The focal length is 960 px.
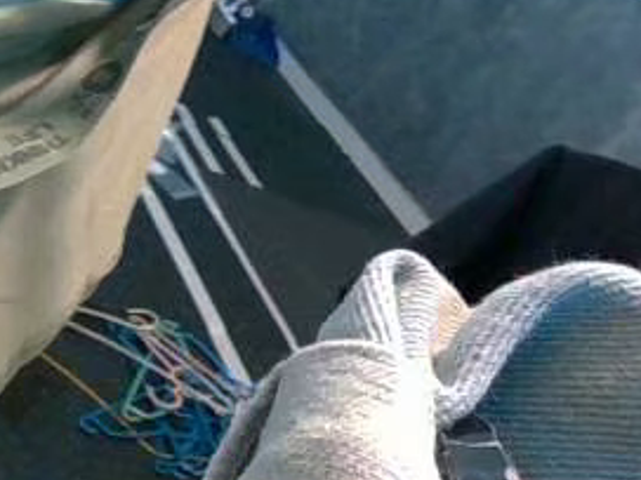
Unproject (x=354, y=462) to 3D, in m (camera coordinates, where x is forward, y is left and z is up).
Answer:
(0.077, -0.003, -0.018)

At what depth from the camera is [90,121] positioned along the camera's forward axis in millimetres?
436

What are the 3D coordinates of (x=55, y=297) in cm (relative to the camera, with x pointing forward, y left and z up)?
(47.7, 13.4, -3.0)

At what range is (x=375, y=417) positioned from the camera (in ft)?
0.270

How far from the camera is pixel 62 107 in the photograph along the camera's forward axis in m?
0.433

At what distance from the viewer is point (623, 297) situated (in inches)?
4.53

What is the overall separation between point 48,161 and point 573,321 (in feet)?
1.125

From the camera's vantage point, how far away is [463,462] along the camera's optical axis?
0.276 feet

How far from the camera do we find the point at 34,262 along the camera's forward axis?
0.454m

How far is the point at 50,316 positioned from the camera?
0.481 meters

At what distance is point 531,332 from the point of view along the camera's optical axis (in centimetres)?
11.6

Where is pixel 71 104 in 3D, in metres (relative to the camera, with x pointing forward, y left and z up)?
(0.435, 0.113, 0.061)

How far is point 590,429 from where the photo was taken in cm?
11.5
